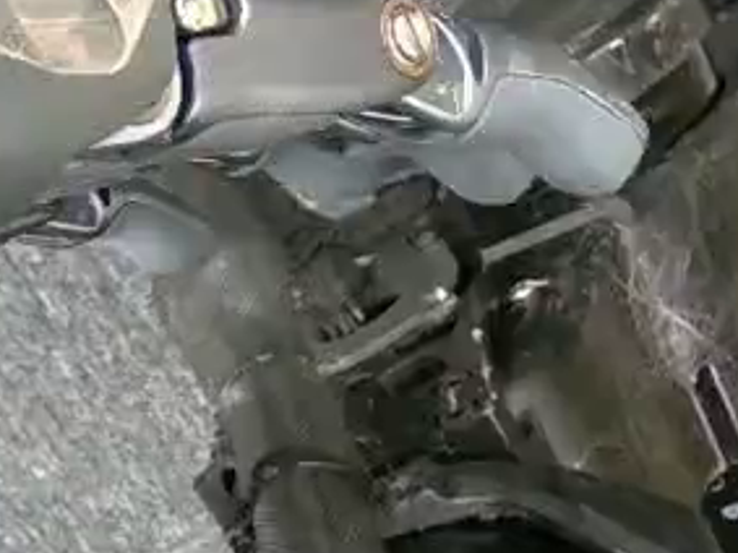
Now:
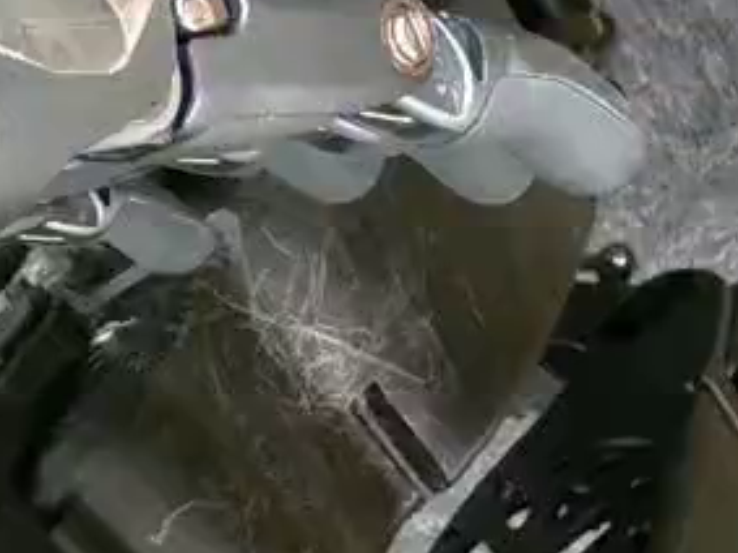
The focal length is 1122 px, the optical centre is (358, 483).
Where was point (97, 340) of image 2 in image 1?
[516, 295]
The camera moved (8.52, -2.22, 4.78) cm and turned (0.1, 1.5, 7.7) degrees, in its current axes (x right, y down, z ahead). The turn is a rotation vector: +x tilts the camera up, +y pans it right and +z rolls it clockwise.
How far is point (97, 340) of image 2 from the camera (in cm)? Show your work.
Match in image 1: (516, 295)
Lens distortion: small
Without the rotation = (516, 295) rotated by (-0.1, -1.5, -7.7) degrees = (460, 280)
Disparity in x = 460 − 97 = 363 px
Pixels from centre = 460 − 358 = 102 px
Depth = (focal length × move right − pixels from centre × move ahead) / disparity = (1122 × 8.52 − 102 × 4.78) / 363 = (9559.44 − 487.56) / 363 = 9071.88 / 363 = 25.0 cm
